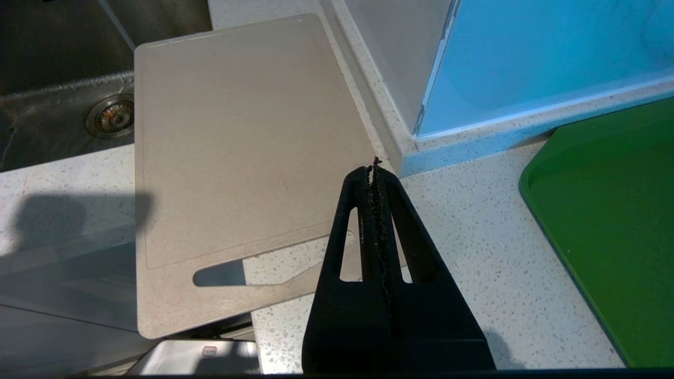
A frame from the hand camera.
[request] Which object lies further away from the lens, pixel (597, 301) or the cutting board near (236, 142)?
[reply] The cutting board near (236, 142) is the more distant one.
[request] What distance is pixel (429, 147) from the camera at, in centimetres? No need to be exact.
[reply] Depth: 32 cm.
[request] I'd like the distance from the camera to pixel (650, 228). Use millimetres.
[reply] Roughly 324 mm from the viewpoint.
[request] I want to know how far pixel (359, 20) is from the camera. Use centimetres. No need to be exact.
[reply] Estimated at 39 cm.
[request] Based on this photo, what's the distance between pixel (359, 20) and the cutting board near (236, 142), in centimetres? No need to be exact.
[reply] I get 20 cm.
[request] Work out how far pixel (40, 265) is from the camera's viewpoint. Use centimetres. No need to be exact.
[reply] 34 cm from the camera.
